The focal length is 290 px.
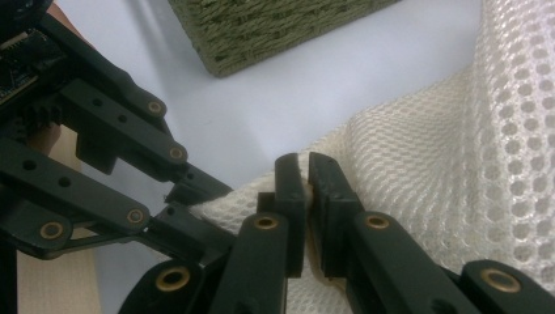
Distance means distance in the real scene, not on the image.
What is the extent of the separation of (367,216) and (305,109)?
0.139 meters

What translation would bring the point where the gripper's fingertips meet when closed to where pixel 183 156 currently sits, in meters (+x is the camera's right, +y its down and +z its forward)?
(-0.048, -0.007, 0.007)

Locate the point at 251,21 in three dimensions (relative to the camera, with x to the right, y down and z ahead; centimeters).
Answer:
(-1.7, -9.1, 19.1)

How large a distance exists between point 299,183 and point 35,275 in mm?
180

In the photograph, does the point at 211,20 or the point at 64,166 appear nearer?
the point at 64,166

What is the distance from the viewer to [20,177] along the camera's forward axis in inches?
3.22

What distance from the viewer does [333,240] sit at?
7.2 cm

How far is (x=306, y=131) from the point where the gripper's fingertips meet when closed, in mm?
82

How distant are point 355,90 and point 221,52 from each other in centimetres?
9.8

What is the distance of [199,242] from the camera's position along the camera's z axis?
3.91 inches

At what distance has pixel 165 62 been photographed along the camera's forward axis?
0.233 m

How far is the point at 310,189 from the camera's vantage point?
0.286 feet

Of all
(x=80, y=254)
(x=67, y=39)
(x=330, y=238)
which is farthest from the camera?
(x=80, y=254)

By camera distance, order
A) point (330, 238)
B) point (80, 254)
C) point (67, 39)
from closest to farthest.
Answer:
1. point (330, 238)
2. point (67, 39)
3. point (80, 254)

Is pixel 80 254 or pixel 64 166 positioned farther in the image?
pixel 80 254

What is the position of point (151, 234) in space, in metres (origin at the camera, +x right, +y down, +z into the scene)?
(-0.046, 0.029, 0.104)

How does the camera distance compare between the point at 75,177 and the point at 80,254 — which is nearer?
the point at 75,177

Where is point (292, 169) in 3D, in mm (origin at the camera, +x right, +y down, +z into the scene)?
(5, 4, 88)

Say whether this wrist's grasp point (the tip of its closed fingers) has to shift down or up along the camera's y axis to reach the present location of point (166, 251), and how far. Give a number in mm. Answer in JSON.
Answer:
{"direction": "down", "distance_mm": 28}

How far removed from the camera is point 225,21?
0.183 metres

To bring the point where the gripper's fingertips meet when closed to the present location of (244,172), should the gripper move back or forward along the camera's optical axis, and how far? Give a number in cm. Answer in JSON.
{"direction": "forward", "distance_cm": 6.8}

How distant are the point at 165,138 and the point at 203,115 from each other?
0.092 m

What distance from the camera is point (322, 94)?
204 millimetres

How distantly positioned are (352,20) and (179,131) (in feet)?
0.544

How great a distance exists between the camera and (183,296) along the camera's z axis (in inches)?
1.94

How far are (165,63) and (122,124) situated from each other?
14.6 cm

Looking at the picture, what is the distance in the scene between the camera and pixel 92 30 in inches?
10.22
